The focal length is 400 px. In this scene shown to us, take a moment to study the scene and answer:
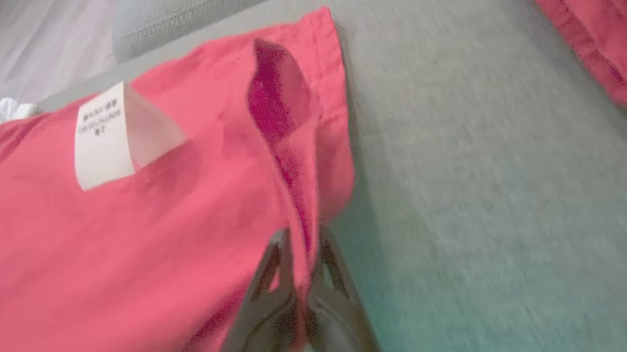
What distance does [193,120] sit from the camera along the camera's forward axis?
0.658 ft

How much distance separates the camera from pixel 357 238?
0.154 meters

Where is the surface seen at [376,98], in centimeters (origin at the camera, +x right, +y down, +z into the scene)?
(3.0, -3.7, 19.7)

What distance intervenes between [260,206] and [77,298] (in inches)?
3.36

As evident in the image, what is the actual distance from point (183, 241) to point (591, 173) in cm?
14.9

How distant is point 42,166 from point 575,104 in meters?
0.276

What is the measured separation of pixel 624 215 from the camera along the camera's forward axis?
5.16 inches

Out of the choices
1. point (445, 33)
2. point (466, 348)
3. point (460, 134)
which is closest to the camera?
point (466, 348)

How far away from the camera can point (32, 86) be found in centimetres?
139.1

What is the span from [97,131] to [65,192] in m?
0.097

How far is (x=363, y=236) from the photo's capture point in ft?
0.504

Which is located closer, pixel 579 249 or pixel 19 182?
pixel 579 249

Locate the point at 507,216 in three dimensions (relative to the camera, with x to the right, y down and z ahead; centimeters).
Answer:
(6.8, 1.5, 14.2)

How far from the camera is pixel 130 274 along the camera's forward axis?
14.6 cm

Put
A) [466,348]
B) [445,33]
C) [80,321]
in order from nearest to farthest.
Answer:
[466,348] → [80,321] → [445,33]

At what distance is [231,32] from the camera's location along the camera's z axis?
0.309 metres

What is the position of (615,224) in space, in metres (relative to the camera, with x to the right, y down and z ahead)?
(0.098, 0.016, 0.130)

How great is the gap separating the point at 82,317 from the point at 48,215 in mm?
83

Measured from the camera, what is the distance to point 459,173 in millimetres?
158

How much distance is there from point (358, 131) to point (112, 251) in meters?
0.120

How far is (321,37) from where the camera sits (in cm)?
23.2

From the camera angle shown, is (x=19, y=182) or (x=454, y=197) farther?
(x=19, y=182)

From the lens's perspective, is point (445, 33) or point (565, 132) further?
point (445, 33)
